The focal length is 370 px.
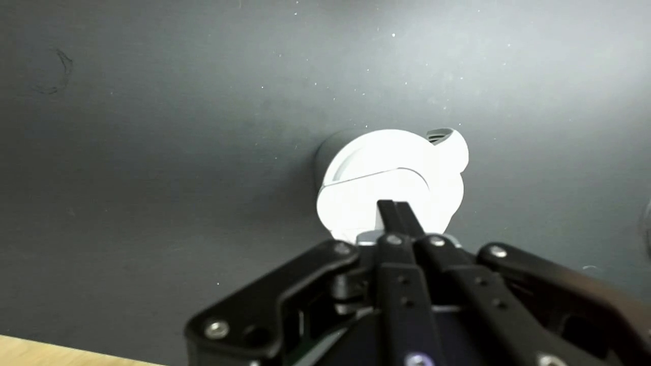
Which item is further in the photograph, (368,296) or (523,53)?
(523,53)

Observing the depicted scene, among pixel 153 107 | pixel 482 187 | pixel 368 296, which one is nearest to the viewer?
pixel 368 296

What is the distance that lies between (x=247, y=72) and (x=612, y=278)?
55.2cm

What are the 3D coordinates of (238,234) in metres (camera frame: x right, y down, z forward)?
(-0.114, 0.063, 0.475)

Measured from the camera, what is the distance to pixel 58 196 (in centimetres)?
45.8

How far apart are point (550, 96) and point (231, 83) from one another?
0.40m

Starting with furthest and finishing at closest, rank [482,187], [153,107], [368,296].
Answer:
[482,187] > [153,107] > [368,296]

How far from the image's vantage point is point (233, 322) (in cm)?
8.7

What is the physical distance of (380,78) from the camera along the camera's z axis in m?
0.46

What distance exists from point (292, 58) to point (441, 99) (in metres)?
0.19

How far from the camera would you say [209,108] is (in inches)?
17.79

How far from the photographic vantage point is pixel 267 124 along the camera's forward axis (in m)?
0.46

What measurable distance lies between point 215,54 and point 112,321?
36.5cm

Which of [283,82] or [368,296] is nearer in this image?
[368,296]

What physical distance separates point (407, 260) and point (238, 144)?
377mm

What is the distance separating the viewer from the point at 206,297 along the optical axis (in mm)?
485

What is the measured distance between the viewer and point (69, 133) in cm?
44.9

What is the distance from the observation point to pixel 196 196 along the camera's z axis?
1.529 ft

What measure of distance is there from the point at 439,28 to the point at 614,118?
25.4 cm

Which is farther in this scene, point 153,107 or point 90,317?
point 90,317

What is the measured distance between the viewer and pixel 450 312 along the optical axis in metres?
0.10

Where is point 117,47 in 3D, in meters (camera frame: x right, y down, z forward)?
(-0.246, -0.162, 0.438)

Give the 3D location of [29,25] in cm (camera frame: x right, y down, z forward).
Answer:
(-34.4, -18.4, 43.1)
